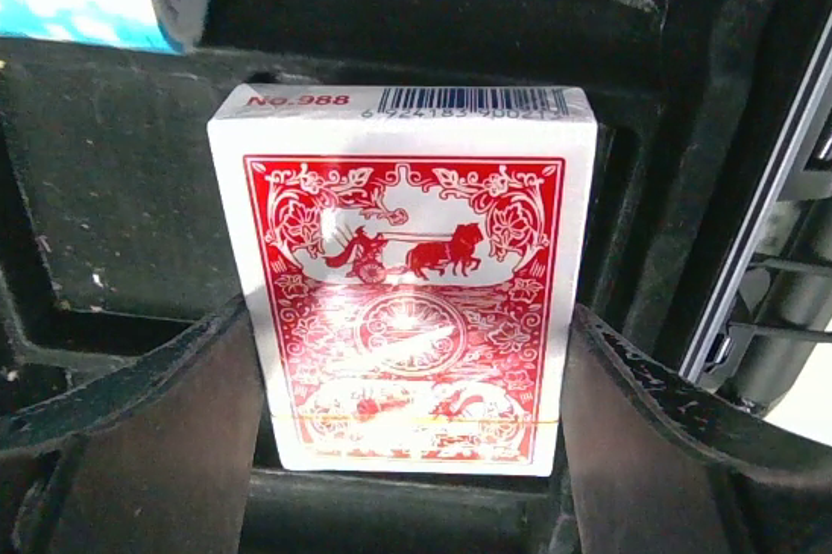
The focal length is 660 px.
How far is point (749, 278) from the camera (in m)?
0.18
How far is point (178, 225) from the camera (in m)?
0.20
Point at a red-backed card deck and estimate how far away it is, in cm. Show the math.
Pixel: (404, 293)
Opposite edges: (240, 278), (577, 281)
Span in pixels = sqrt((577 - 240)^2 + (281 - 278)^2) = 337 px
Actual span: about 6.4 cm
Distance from the camera = focal length * actual span / span in pixels = 660 * 6.4 / 337 = 12.5 cm
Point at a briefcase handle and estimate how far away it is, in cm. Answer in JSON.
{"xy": [822, 278], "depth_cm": 18.5}
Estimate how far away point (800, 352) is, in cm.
20.4
